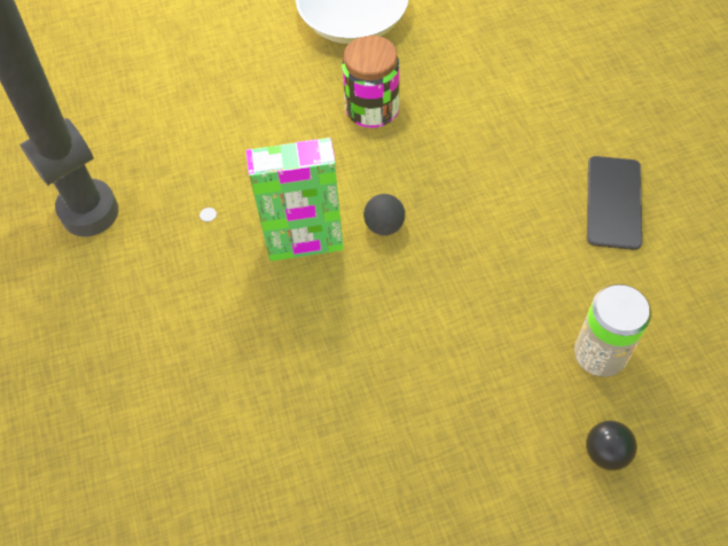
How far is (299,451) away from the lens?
3.332 ft

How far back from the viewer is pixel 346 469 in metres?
1.002

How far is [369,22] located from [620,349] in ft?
2.266

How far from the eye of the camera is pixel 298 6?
1.329 meters

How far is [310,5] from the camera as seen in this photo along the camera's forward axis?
1.368 meters

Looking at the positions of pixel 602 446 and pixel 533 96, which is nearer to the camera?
pixel 602 446

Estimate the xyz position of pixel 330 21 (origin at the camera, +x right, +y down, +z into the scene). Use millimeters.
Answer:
(-54, -406, 1377)

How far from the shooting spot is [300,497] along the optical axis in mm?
987

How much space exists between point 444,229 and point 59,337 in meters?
0.529

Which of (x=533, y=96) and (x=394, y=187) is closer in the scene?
(x=394, y=187)

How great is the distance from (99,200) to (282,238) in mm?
269

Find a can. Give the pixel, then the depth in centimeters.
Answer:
(612, 329), 95.1 centimeters

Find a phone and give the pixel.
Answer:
(615,203)

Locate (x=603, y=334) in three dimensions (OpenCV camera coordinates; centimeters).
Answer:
(27.1, 6.9, 96.5)

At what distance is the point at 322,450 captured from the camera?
1015 mm

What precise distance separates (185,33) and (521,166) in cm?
58.7

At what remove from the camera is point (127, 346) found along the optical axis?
3.588 feet

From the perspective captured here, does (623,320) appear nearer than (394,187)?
Yes

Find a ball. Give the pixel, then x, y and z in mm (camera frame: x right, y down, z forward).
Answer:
(611, 445), at (276, 192, 951)

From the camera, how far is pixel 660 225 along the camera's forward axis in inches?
45.75

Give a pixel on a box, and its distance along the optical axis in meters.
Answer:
[297, 199], 1.042 meters
